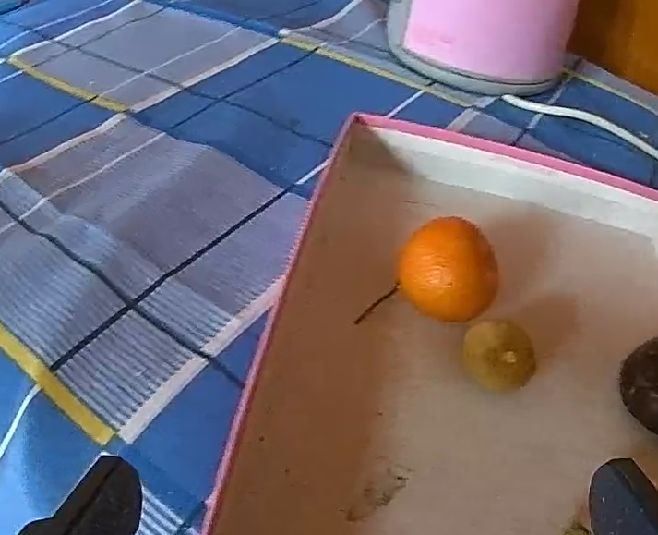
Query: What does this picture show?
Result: A shallow open box holding an orange fruit, a smaller yellowish-brown fruit and a dark round item sits on a checked cloth, with a pink and grey object behind it and dark gripper tips at the bottom edge.
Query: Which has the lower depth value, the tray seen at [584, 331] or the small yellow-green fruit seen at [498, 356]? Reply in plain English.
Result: Should be the small yellow-green fruit.
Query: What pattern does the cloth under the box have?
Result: The cloth has a plaid pattern of checks and stripes.
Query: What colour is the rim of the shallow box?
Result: The rim of the box is pink.
